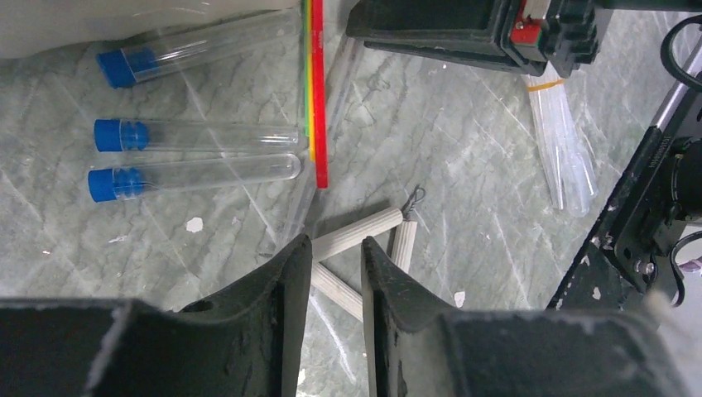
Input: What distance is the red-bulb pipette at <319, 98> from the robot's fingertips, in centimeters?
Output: 7.0
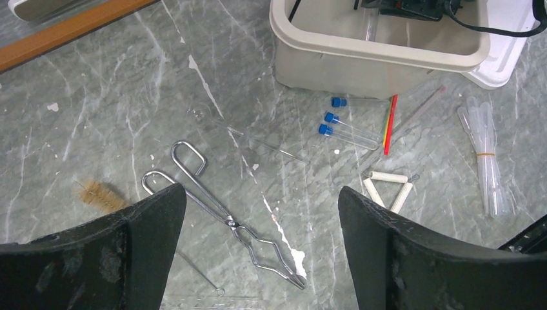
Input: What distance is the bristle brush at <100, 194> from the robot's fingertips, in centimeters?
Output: 25.0
